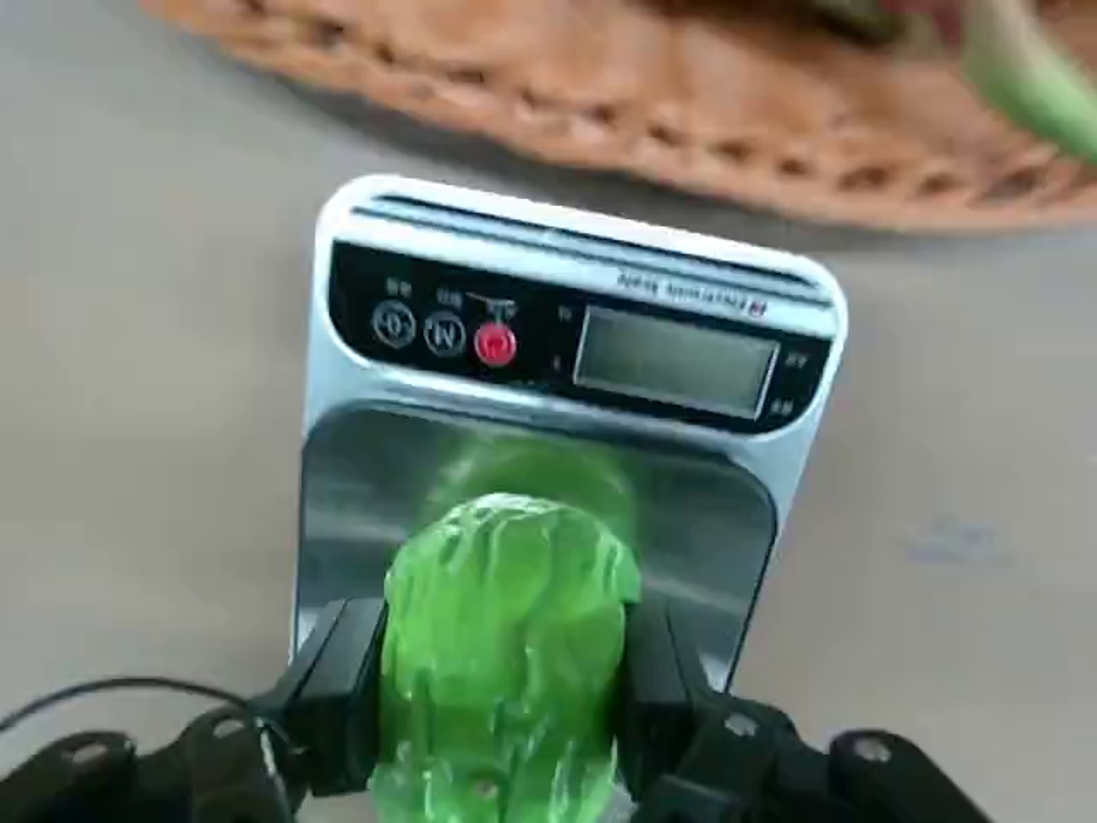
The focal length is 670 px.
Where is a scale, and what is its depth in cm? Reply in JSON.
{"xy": [626, 369], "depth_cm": 18.7}
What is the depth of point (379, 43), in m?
0.124
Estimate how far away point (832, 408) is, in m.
0.207
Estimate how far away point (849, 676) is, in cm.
24.1
